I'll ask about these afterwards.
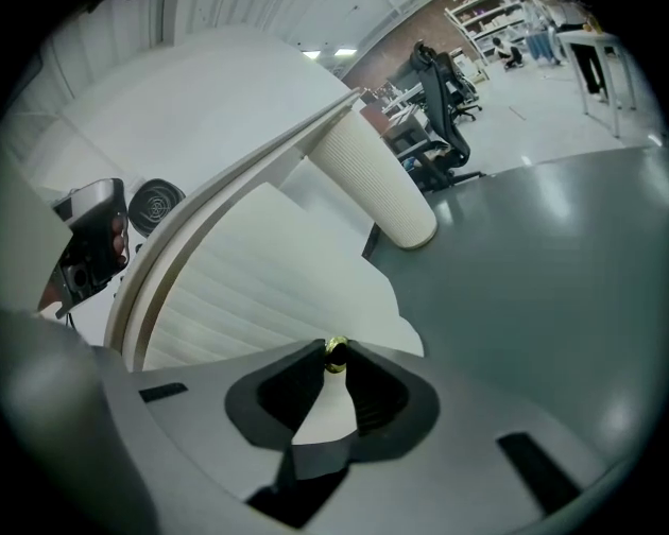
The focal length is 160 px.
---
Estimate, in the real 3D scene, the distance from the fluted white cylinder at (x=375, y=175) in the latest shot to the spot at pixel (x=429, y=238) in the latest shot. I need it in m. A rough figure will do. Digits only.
0.45
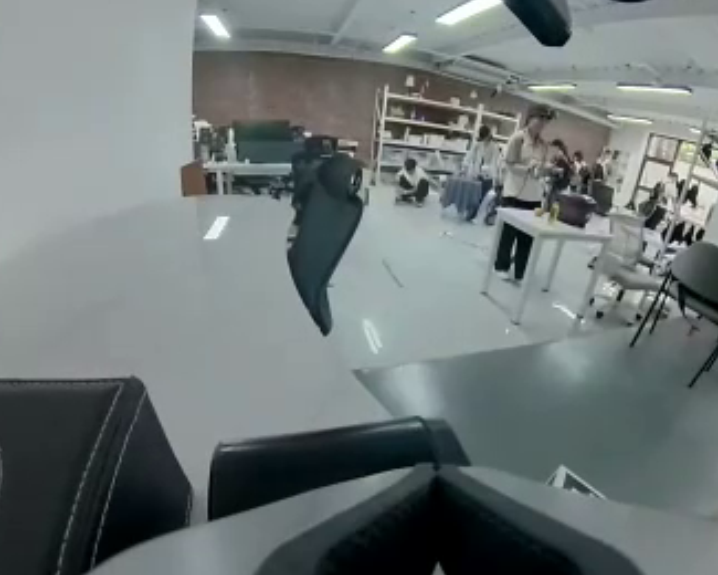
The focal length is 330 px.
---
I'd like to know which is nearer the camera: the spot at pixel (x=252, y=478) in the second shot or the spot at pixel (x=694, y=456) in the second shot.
spot at pixel (x=252, y=478) in the second shot
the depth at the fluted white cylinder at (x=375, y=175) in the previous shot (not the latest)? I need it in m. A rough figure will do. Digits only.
0.59
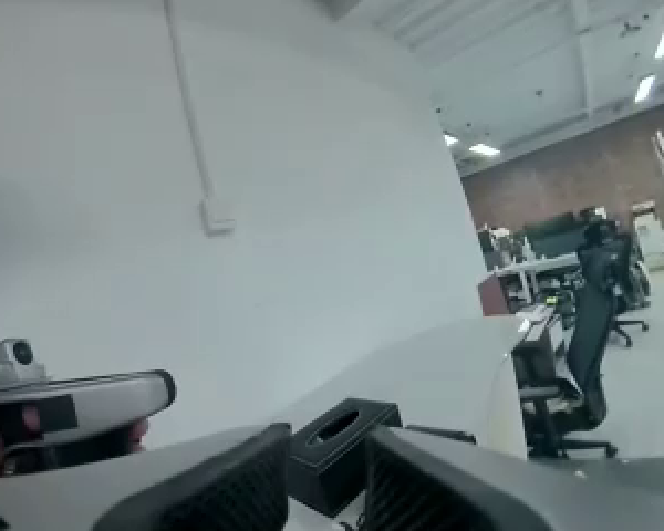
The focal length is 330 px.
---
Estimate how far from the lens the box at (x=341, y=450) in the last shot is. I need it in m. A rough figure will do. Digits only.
0.46
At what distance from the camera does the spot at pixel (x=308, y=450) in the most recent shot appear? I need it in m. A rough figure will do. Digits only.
0.47
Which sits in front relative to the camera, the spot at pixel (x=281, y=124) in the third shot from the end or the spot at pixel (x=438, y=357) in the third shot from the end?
spot at pixel (x=438, y=357) in the third shot from the end
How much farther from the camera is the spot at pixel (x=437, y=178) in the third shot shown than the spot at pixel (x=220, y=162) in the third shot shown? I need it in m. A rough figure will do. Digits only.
1.07
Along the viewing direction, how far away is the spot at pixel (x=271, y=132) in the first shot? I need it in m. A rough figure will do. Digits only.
0.72
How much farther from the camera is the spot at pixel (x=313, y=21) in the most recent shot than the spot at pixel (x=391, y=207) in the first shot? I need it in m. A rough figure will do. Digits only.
0.78
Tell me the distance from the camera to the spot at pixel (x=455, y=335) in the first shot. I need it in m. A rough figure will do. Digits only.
0.47
